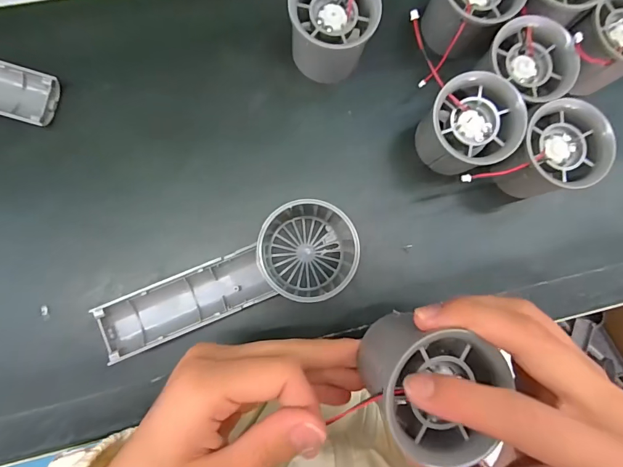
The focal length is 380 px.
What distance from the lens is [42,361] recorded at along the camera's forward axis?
10.00 inches

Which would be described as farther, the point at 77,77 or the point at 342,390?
the point at 77,77

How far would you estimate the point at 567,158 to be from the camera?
24.2 centimetres

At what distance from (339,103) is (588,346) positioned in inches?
31.11

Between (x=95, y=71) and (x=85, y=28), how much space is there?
0.111 ft

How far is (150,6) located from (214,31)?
0.160 ft

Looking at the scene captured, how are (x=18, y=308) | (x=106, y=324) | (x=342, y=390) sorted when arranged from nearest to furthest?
(x=342, y=390) → (x=106, y=324) → (x=18, y=308)

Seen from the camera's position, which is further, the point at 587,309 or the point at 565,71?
the point at 587,309

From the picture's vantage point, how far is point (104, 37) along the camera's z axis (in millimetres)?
270

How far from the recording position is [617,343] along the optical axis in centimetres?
80.8

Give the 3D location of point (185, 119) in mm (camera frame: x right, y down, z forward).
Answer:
(-89, -82, 273)

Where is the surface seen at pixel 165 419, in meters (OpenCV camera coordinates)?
(-0.059, 0.075, 0.160)

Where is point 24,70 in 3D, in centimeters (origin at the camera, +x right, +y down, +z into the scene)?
(-18.9, -10.8, 25.4)

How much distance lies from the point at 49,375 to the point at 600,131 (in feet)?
1.255

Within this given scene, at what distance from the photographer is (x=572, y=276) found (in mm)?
276

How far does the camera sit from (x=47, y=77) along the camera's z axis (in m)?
0.255

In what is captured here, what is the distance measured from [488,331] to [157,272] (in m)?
0.207

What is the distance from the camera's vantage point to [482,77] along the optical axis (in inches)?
8.77

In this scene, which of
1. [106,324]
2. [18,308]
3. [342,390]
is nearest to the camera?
[342,390]

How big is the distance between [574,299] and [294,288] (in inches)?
7.99

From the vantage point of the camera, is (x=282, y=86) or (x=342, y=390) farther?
(x=282, y=86)

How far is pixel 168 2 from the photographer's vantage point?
0.920ft

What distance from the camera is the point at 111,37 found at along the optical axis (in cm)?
27.1
